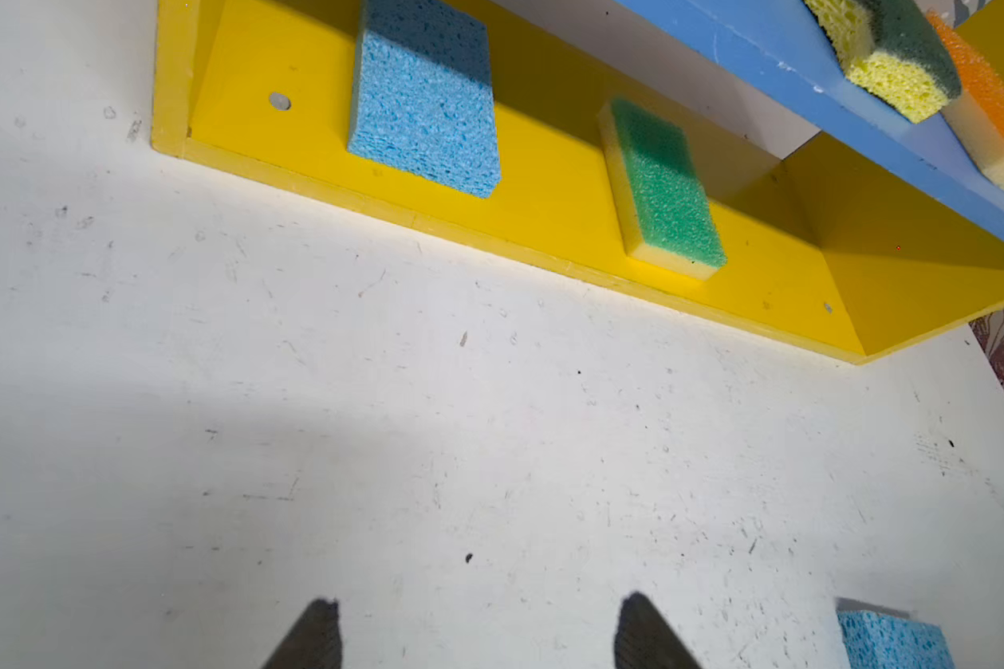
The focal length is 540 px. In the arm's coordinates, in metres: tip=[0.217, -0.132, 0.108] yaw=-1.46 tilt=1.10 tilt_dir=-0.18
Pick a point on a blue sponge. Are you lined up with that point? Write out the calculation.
Blue sponge: at (423, 101)
Going straight down, the gripper lands at: (311, 646)
Error right in the image ≈ 0.014 m
Error up in the image ≈ 0.220 m
Image right, in the arm's axes = (cos(yaw), sin(yaw)) = (cos(-1.46), sin(-1.46)) = (0.111, -0.994)
Image up, in the arm's axes = (-sin(yaw), cos(yaw)) = (0.994, 0.111)
Move = error right * image right + error up * image up = 0.014 * (0.111, -0.994) + 0.220 * (0.994, 0.111) = (0.220, 0.011) m
Target = tip + move = (0.217, -0.132) + (0.220, 0.011) = (0.437, -0.121) m
Length of the move = sqrt(0.220^2 + 0.011^2) = 0.220 m
Lined up (within 0.02 m)? 0.220 >= 0.02, so no
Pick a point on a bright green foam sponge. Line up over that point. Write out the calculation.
Bright green foam sponge: at (657, 188)
Going straight down, the gripper lands at: (311, 646)
Error right in the image ≈ 0.172 m
Error up in the image ≈ 0.231 m
Image right, in the arm's axes = (cos(yaw), sin(yaw)) = (cos(-1.46), sin(-1.46)) = (0.111, -0.994)
Image up, in the arm's axes = (-sin(yaw), cos(yaw)) = (0.994, 0.111)
Move = error right * image right + error up * image up = 0.172 * (0.111, -0.994) + 0.231 * (0.994, 0.111) = (0.249, -0.145) m
Target = tip + move = (0.217, -0.132) + (0.249, -0.145) = (0.466, -0.277) m
Length of the move = sqrt(0.249^2 + (-0.145)^2) = 0.288 m
Lined up before moving (within 0.02 m)? 0.288 >= 0.02, so no
